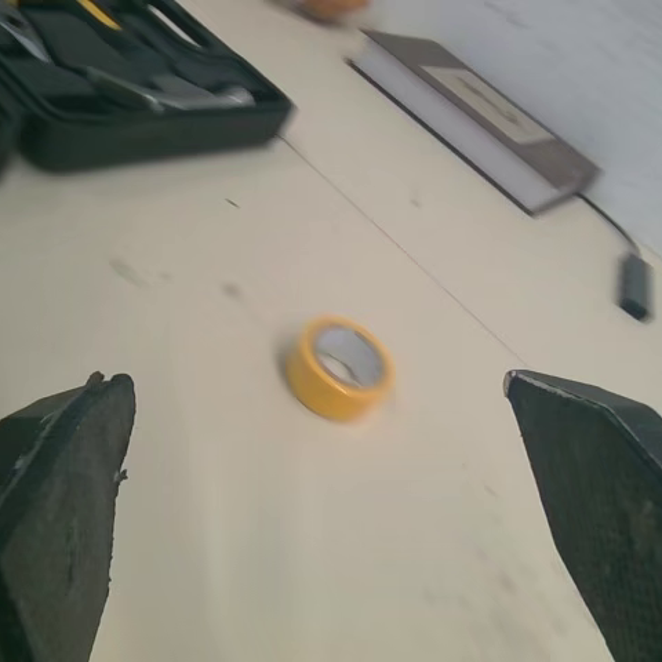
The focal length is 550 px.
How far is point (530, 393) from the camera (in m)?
0.092
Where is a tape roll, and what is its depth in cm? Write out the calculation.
Location: (338, 368)
Edge pixels: (297, 342), (381, 398)
Span in pixels = sqrt((381 - 297)**2 + (398 - 342)**2) = 101 px
Physical span ~ 4.2 cm
Depth = focal length * physical span / span in pixels = 550 * 4.2 / 101 = 22.9 cm
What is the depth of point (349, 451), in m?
0.226
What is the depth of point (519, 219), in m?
0.484
